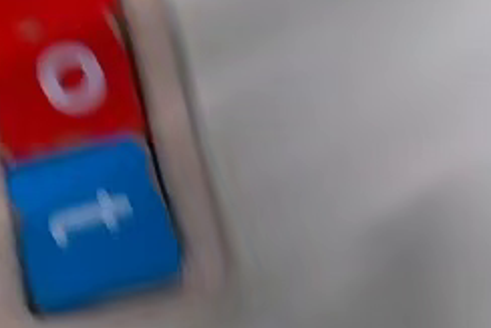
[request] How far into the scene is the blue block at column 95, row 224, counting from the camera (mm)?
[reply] The camera is 166 millimeters from the blue block at column 95, row 224.
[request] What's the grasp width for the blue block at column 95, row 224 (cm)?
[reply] It measures about 3.1 centimeters.
